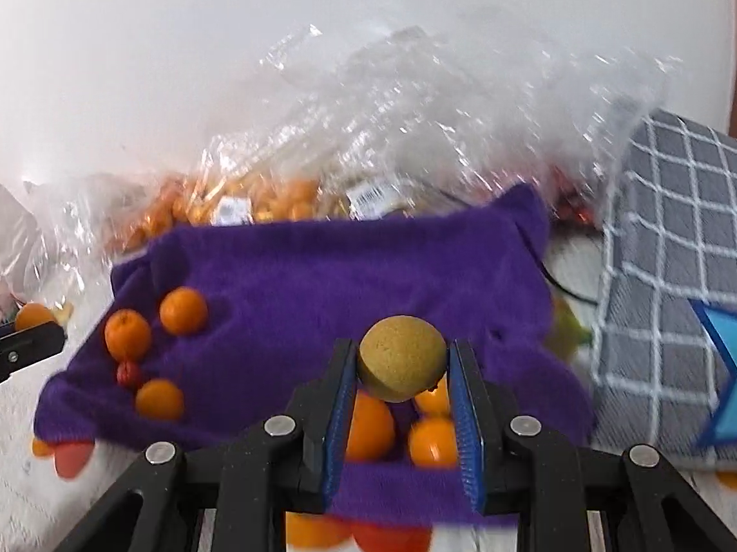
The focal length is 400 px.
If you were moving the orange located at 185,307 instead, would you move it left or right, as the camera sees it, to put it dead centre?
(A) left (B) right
B
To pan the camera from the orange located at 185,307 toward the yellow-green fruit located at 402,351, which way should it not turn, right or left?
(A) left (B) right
A
